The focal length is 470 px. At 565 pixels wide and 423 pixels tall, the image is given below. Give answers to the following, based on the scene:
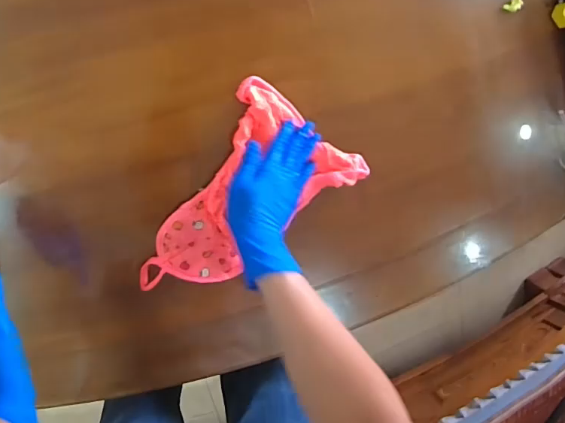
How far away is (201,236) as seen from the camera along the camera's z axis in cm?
56.3

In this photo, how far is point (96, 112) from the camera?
1.705 ft

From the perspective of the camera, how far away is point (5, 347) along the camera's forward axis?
360mm

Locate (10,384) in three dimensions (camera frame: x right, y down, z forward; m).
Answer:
(-0.238, 0.177, 0.360)

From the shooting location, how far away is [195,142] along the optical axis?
56.6 centimetres

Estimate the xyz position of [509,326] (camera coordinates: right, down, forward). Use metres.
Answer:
(0.716, 0.386, 1.304)

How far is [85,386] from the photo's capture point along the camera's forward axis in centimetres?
58.0

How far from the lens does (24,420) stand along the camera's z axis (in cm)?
35.8

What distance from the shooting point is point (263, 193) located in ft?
1.687

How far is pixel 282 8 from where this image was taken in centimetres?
54.1

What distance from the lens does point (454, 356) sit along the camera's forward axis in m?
1.268

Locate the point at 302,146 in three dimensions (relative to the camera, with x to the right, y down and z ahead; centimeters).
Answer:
(2.4, -7.8, 56.3)
